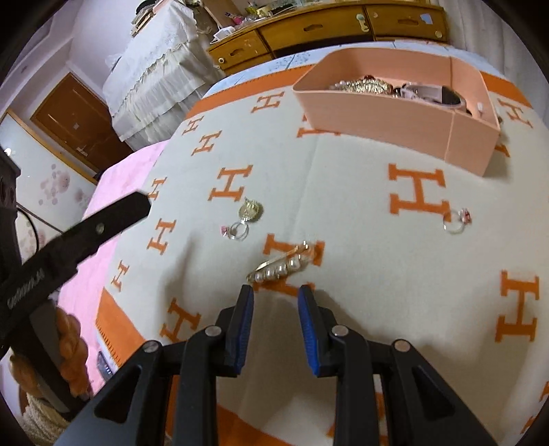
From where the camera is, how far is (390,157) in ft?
0.46

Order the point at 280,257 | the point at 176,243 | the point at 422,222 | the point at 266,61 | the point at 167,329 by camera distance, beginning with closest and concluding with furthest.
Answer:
the point at 422,222
the point at 280,257
the point at 167,329
the point at 176,243
the point at 266,61

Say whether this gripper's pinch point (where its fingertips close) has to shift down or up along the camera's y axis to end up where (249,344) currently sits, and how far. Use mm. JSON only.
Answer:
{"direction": "down", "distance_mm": 38}

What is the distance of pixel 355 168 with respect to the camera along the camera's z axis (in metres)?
0.15

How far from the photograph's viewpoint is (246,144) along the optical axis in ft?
0.74

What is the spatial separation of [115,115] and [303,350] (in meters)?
2.48

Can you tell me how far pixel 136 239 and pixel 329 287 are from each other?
275 millimetres

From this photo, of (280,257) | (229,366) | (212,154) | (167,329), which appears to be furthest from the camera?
(212,154)

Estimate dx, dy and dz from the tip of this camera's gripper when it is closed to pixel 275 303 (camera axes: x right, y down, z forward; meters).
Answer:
(-0.001, 0.008, 0.006)

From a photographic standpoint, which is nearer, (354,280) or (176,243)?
(354,280)

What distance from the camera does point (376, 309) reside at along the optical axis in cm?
10.6

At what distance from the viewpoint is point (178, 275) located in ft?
0.62

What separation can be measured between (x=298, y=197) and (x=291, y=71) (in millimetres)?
277

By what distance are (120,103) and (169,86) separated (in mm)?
871

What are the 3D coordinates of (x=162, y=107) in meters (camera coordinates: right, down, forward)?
(-0.818, -0.929, 1.144)

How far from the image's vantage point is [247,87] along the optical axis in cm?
31.7

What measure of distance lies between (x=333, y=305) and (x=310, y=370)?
0.04 meters

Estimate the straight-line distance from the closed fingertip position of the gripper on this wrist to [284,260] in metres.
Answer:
0.03

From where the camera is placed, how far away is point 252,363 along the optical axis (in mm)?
123

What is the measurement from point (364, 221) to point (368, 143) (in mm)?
75

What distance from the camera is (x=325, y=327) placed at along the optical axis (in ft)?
0.27

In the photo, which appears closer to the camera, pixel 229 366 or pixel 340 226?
pixel 229 366

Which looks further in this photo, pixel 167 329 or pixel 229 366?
pixel 167 329

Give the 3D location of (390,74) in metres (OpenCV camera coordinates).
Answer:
(0.139, -0.195, 0.167)

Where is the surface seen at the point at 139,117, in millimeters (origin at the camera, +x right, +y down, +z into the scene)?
(-1145, -1003, 1282)

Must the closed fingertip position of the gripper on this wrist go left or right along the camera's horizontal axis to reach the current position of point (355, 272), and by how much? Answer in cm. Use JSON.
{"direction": "right", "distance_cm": 4.8}

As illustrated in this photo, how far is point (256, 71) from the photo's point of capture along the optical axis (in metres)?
0.35
